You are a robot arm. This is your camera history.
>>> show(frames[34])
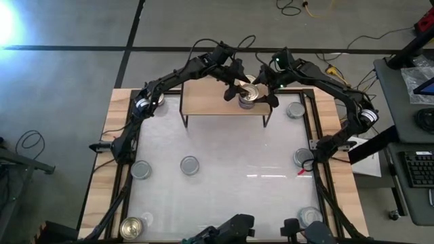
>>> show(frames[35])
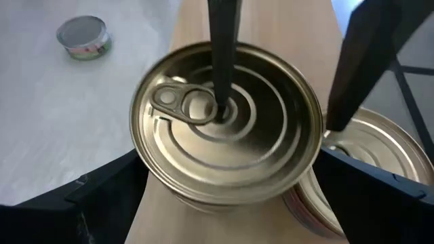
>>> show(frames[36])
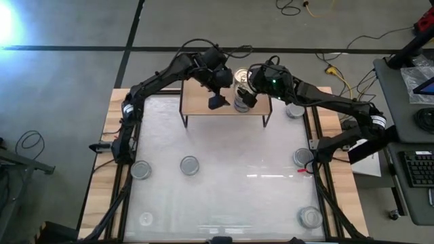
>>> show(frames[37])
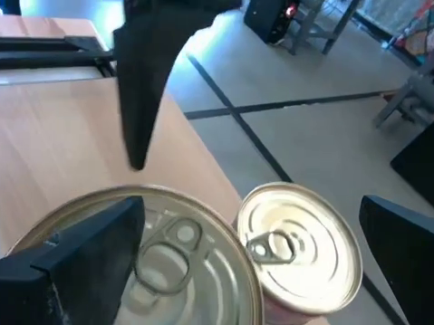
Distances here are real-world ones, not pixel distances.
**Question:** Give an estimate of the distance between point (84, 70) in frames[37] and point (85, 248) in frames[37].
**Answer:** 59.9 centimetres

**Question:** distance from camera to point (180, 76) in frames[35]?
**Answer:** 11.8 centimetres

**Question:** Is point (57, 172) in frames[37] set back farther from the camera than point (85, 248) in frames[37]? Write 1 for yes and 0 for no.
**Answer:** 1

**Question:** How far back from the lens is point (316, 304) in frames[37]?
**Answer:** 15.4 centimetres

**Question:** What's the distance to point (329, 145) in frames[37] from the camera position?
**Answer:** 215.5 centimetres

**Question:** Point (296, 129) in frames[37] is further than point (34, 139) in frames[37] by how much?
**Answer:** 188.9 centimetres

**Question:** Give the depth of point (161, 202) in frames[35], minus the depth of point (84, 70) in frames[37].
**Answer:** -41.9 centimetres

